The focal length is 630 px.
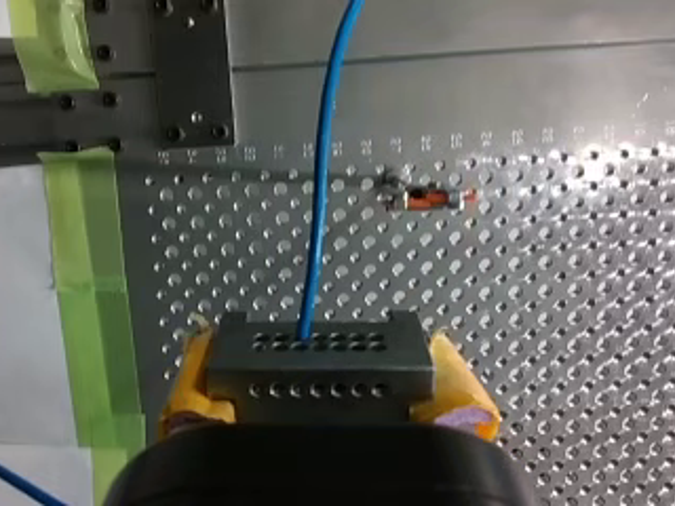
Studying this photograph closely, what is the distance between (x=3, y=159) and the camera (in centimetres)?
43.9

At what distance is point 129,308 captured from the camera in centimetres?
45.1

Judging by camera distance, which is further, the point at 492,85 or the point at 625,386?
the point at 625,386

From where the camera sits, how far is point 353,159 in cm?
43.6

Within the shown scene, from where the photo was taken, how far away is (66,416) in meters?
0.46

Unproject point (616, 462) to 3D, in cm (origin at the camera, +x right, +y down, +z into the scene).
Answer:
(20.4, 15.4, 47.3)

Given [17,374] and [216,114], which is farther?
[17,374]

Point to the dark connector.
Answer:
[319,351]

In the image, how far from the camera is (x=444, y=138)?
435 millimetres

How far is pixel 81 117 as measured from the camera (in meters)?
0.43

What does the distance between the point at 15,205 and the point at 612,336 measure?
431mm

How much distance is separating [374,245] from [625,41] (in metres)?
0.21

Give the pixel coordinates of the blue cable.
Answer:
(319,190)

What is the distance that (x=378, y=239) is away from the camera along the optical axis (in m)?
0.44

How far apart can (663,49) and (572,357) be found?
0.21 m

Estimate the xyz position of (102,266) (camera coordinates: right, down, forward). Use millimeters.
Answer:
(-168, 10, 446)

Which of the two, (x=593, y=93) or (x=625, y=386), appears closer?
(x=593, y=93)

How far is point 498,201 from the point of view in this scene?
441 millimetres

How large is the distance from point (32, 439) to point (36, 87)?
257 mm
